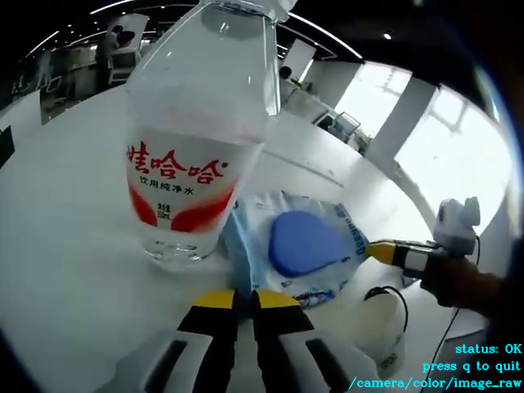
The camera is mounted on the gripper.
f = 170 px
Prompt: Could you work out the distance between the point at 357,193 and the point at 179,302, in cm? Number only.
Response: 38.3

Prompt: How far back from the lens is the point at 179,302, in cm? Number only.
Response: 11.4

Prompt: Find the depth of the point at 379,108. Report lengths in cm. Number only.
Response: 234.4

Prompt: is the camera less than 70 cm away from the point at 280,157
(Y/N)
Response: Y

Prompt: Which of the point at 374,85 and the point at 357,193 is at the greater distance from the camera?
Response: point at 374,85

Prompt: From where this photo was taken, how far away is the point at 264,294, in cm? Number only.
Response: 9.8

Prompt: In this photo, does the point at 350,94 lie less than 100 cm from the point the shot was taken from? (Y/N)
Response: N

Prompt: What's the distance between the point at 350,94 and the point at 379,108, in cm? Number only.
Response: 100.3

